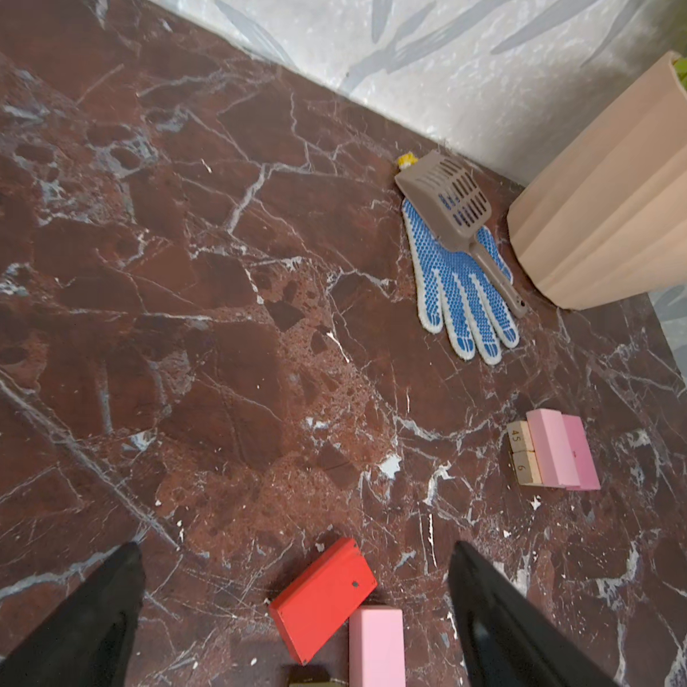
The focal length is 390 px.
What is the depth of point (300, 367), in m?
0.278
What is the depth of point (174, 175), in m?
0.288
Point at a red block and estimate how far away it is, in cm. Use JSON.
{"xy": [323, 597], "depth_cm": 21.5}
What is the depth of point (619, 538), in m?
0.372
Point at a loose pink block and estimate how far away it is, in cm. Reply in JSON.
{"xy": [376, 646], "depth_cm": 21.8}
